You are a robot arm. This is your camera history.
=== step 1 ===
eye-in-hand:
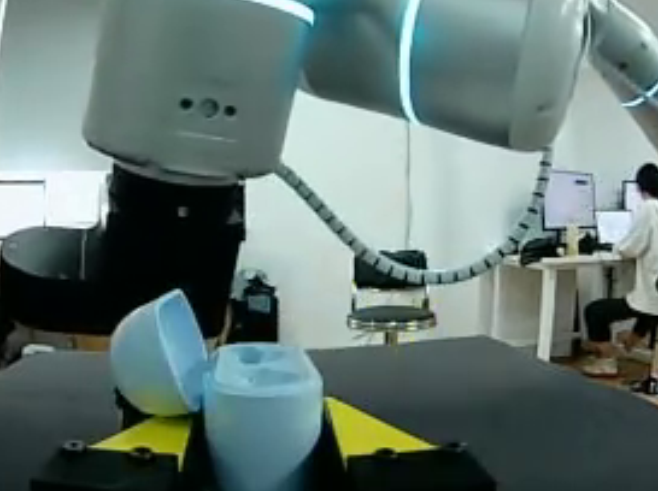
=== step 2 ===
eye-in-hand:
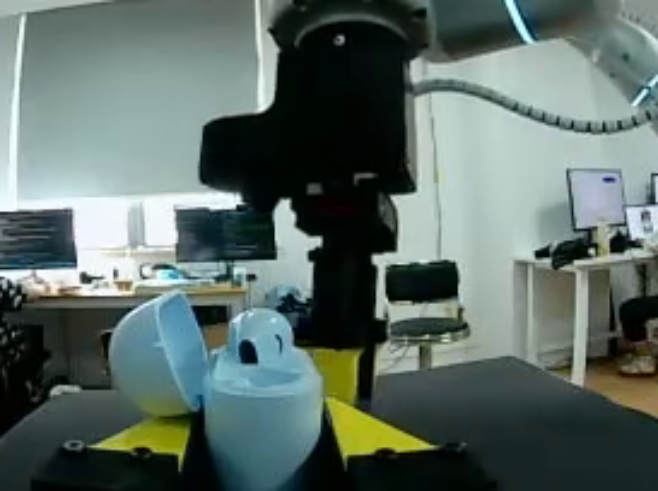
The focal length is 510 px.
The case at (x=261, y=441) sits 9 cm from the camera.
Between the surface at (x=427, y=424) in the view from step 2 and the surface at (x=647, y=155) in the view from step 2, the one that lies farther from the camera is the surface at (x=647, y=155) in the view from step 2.
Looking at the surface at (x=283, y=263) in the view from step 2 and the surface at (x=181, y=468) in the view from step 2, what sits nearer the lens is the surface at (x=181, y=468) in the view from step 2.
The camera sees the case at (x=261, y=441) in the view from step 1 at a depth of 10 cm.
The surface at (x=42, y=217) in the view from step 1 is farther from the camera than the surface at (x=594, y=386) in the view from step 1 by 185 cm.
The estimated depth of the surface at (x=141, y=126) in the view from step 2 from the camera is 273 cm.
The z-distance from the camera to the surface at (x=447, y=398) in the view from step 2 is 59 cm.
